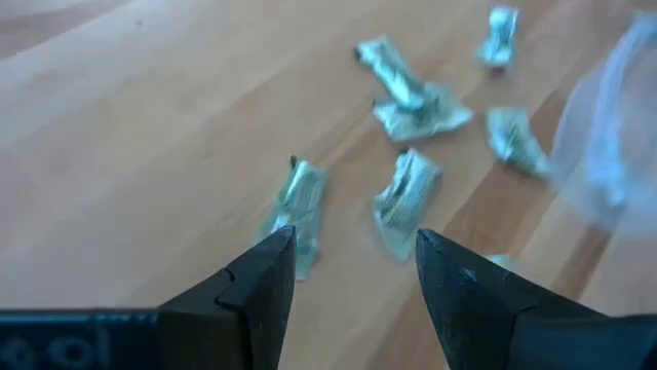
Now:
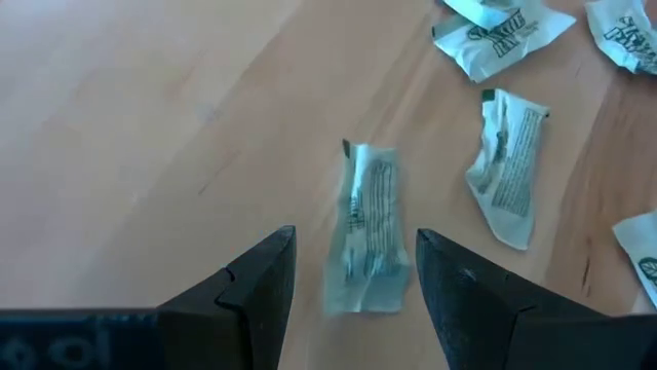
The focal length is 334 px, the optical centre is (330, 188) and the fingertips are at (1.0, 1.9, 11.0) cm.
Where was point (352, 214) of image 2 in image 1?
[284, 204]
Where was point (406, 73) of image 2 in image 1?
[348, 125]
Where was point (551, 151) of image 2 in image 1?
[439, 199]
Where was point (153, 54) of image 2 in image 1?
[176, 75]
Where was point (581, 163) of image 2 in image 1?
[460, 212]
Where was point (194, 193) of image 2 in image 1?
[173, 177]
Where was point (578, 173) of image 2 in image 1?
[456, 218]
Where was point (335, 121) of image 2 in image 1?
[290, 143]
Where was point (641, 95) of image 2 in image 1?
[513, 177]
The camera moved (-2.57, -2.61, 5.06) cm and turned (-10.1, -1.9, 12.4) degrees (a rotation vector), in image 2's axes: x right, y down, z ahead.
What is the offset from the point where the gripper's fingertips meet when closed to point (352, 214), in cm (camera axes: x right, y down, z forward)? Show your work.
In image 1: (284, 204)
Lens distortion: small
Corrected for the turn = (284, 204) rotated by (10.1, 1.9, -12.4) degrees = (293, 154)
Disparity in y = 154 - 214 = -60 px
Pixels from centre = 154 - 188 = -34 px
Depth = (focal length * move down - pixels from centre * move ahead) / disparity = (334 * (-2.61) - (-34) * 5.06) / (-60) = (-871.74 - (-172.04)) / (-60) = -699.7 / (-60) = 11.7 cm
Right of the camera = (x - centre x) * depth / focal length = (352 - 330) * 11.7 / 334 = 0.8 cm
Down from the camera = (y - centre y) * depth / focal length = (214 - 188) * 11.7 / 334 = 0.9 cm
From the fingertips = (right, down, depth) - fingertips = (0.8, 0.9, 11.7) - (1.0, 1.9, 11.0) = (-0.2, -1.0, 0.7) cm
Between the fingers? maybe
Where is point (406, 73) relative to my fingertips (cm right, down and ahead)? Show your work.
In image 1: (348, 125)
Lens distortion: small
Corrected for the turn = (348, 125) rotated by (10.1, 1.9, -12.4) degrees = (339, 58)
Disparity in x = 339 - 406 = -67 px
Pixels from centre = 339 - 330 = 9 px
Depth = (focal length * move right - pixels from centre * move ahead) / disparity = (334 * (-2.57) - 9 * 5.06) / (-67) = (-858.38 - 45.54) / (-67) = -903.92 / (-67) = 13.5 cm
Right of the camera = (x - centre x) * depth / focal length = (406 - 330) * 13.5 / 334 = 3.1 cm
Down from the camera = (y - centre y) * depth / focal length = (73 - 188) * 13.5 / 334 = -4.6 cm
From the fingertips = (right, down, depth) - fingertips = (3.1, -4.6, 13.5) - (1.0, 1.9, 11.0) = (2.1, -6.5, 2.5) cm
Between the fingers? no
